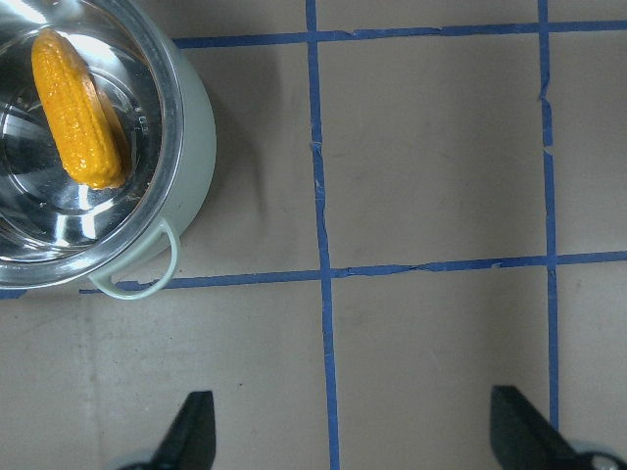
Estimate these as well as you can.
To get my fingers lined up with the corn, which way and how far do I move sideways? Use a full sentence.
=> The sideways correction needed to align the end effector with the corn is 20.5 cm left.
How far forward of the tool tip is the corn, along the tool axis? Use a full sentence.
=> Projected onto the approach axis, the distance from the fingertips to the corn comes to 22.2 cm.
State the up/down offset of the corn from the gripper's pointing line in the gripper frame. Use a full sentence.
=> Measured in the wrist cam image, the corn's vertical distance from the end effector's aim line is 13.8 cm up.
